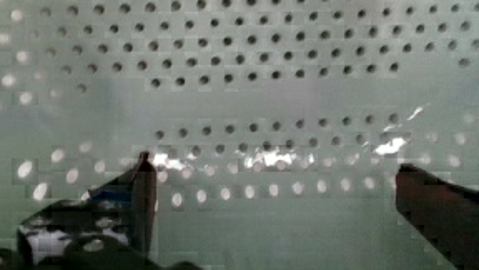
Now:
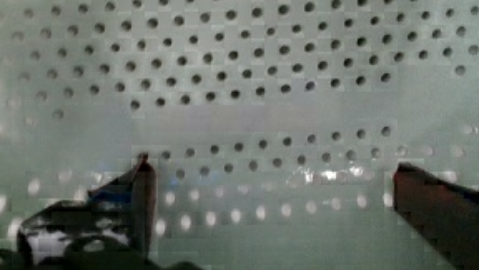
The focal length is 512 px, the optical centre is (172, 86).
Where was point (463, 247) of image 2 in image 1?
on the gripper
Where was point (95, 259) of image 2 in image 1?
on the gripper
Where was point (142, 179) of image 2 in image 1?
on the gripper
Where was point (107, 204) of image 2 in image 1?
on the gripper
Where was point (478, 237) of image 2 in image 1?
on the gripper
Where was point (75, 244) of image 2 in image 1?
on the gripper
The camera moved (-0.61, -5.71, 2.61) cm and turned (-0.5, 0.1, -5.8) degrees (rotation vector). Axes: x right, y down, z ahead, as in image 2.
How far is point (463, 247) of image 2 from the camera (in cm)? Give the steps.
Same point in image 1: it moves with the camera, so can't triangulate
Estimated depth ≈ 13.4 cm
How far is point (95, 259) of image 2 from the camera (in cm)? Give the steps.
Same point in image 1: it moves with the camera, so can't triangulate
Estimated depth ≈ 9.8 cm
